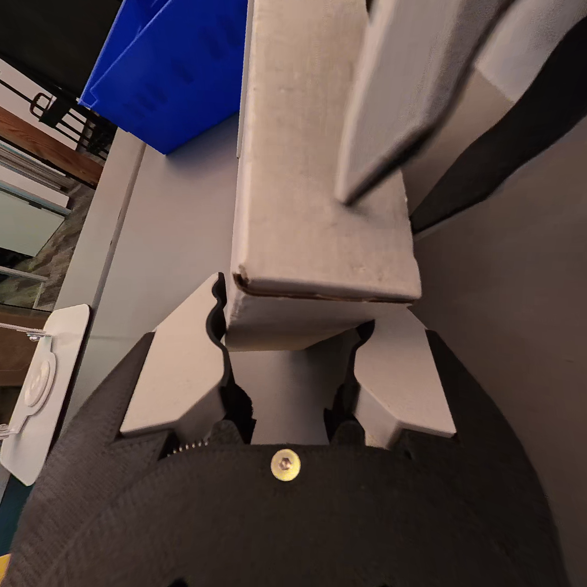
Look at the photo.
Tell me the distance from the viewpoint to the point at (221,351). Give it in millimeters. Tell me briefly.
Looks like 82mm.
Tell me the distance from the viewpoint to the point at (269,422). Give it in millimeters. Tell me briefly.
Looks like 162mm.
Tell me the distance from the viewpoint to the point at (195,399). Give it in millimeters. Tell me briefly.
Looks like 67mm.
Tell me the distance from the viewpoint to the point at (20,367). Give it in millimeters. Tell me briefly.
Looks like 1896mm.
